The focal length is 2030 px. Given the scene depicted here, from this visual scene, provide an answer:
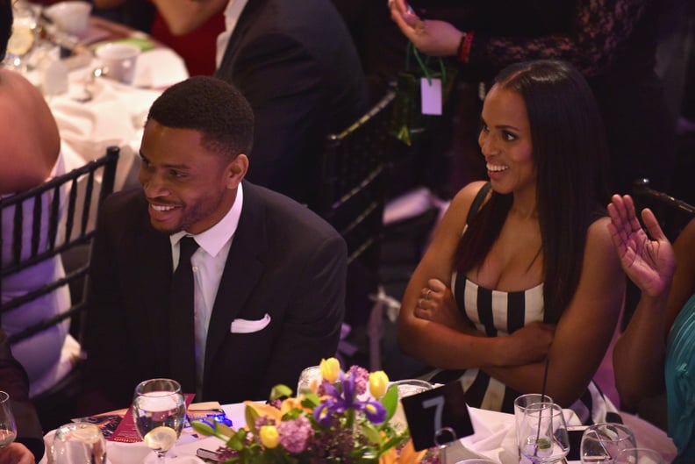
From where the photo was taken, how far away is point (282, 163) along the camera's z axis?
6859 mm

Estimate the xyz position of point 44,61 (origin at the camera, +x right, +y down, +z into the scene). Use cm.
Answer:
(-116, -65, 779)

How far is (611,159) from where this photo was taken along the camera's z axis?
6.77 m

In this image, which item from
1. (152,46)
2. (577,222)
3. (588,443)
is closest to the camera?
(588,443)

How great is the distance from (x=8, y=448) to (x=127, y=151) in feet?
9.59

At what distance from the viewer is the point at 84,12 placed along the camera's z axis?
31.1 feet

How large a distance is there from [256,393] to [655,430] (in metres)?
1.06

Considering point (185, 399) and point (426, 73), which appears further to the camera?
point (426, 73)

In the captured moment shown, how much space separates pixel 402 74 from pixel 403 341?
123cm

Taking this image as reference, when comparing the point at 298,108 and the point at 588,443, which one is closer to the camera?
the point at 588,443

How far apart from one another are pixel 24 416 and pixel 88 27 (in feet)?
17.5

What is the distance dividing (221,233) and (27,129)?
3.28 ft

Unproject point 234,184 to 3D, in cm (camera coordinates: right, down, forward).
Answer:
(-28, -12, 511)

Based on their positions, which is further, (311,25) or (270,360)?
(311,25)

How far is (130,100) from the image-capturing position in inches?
306

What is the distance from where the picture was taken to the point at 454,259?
5.55m

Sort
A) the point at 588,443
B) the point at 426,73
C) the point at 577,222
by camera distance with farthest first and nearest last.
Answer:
1. the point at 426,73
2. the point at 577,222
3. the point at 588,443

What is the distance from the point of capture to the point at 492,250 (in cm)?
544

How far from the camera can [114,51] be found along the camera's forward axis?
8641 mm

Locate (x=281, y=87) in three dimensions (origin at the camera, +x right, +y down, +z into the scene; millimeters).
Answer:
(-221, -483, 6789)

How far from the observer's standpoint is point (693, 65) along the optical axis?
1079 centimetres

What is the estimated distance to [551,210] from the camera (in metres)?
5.17

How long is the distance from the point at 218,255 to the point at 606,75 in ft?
5.68
